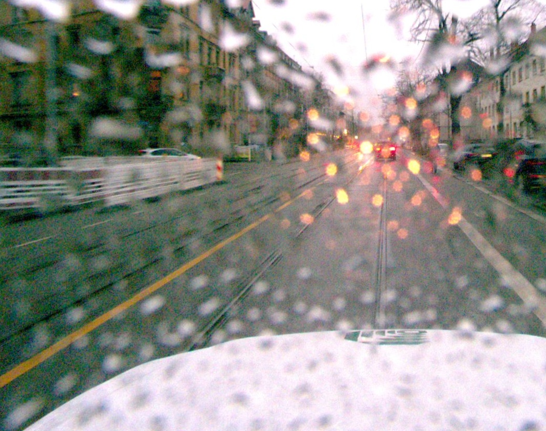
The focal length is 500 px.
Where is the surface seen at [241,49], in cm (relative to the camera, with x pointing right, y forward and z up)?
(-347, 6039, 1960)

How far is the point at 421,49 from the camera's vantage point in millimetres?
50934

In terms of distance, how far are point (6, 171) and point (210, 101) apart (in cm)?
3741

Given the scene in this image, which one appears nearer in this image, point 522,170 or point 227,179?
point 522,170

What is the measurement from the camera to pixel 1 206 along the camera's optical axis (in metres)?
13.3

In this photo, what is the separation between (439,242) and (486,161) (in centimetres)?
1534

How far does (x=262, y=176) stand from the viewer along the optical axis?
22.0 m

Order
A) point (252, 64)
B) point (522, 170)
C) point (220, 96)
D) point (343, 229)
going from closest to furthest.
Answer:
point (343, 229), point (522, 170), point (220, 96), point (252, 64)

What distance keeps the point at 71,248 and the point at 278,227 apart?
22.8ft

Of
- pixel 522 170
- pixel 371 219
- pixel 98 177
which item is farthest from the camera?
pixel 98 177

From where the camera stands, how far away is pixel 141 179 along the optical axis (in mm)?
15277

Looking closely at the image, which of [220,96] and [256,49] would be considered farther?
[256,49]

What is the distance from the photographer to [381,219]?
10.2m

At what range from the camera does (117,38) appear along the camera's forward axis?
1059 inches

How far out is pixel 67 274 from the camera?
1461cm

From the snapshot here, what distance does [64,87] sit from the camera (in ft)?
44.5

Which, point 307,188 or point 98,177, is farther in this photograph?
point 307,188

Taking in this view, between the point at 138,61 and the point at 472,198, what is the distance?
2084 centimetres

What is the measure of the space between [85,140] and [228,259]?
8.49 m

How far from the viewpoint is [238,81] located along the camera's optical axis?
193 ft

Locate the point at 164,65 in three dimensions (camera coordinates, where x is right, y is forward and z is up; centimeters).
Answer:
(-812, 4088, 1164)

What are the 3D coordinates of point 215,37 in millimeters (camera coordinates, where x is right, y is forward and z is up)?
(-5518, 51217, 17659)

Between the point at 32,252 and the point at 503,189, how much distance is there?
43.8 ft
